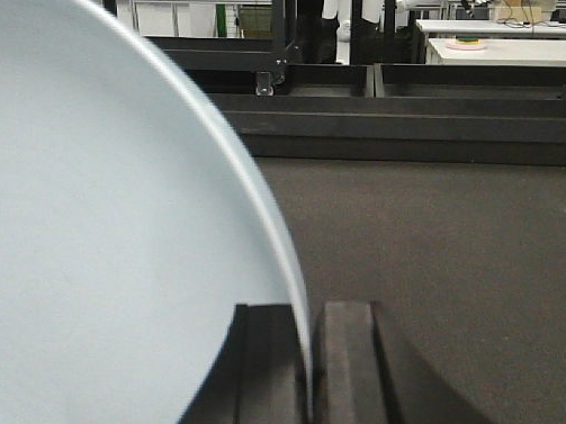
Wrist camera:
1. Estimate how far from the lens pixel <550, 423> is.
Somewhere near 17.3 in.
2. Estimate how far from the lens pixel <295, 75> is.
Somewhere near 71.0 in.
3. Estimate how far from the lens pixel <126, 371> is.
Somewhere near 6.1 in.
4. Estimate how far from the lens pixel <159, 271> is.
Somewhere near 5.8 in.
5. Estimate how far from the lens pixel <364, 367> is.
Somewhere near 3.5 in.
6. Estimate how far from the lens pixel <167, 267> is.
Somewhere near 5.8 in.
